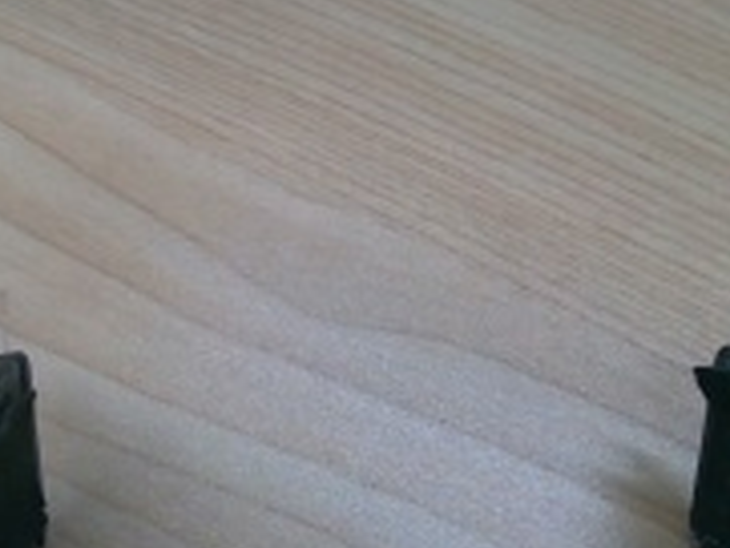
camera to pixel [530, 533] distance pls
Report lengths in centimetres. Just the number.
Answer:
10.3
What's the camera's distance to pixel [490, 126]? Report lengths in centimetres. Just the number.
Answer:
13.7
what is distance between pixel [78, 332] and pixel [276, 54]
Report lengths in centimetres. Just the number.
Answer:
5.7
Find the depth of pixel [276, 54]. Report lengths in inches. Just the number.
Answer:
5.6
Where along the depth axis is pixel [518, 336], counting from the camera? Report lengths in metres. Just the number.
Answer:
0.117
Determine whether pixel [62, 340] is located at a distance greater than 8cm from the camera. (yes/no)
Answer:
yes
